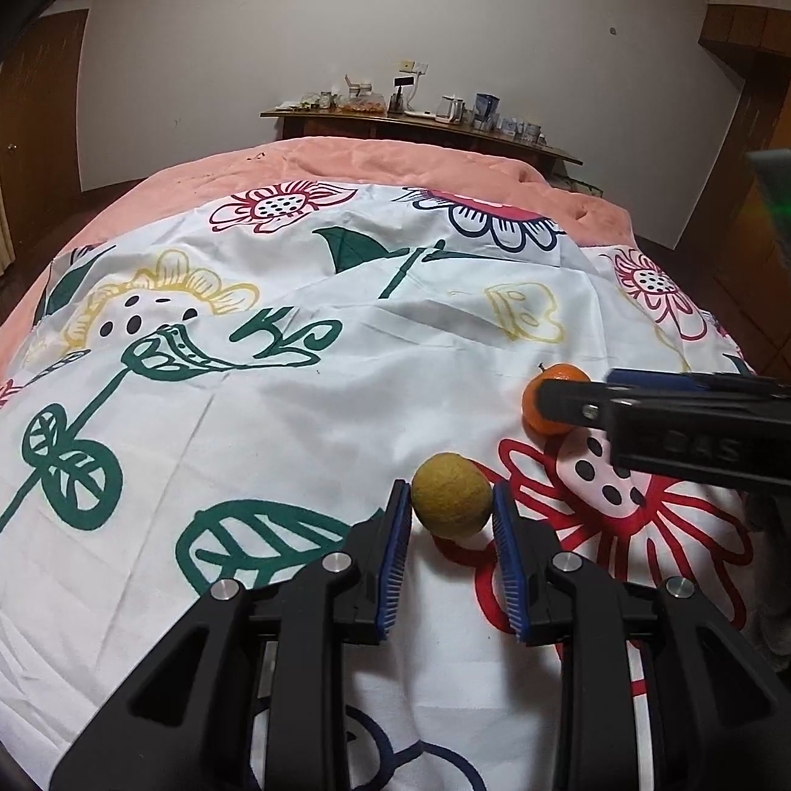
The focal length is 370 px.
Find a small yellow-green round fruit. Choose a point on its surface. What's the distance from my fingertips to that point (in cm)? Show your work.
Where the fingertips would meet: pixel (447, 496), depth ≈ 13.1 cm
Small yellow-green round fruit: pixel (451, 494), depth ≈ 11.3 cm
Ahead = object depth - fingertip depth = 11.3 - 13.1 = -1.8 cm
Right of the fingertips ≈ 0.1 cm
Down from the fingertips ≈ -0.5 cm
Distance = √(ahead² + right² + down²) = √((-1.8)² + 0.1² + (-0.5)²) = 1.9 cm
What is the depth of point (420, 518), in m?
0.12
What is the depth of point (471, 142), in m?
1.91
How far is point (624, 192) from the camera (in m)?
2.52
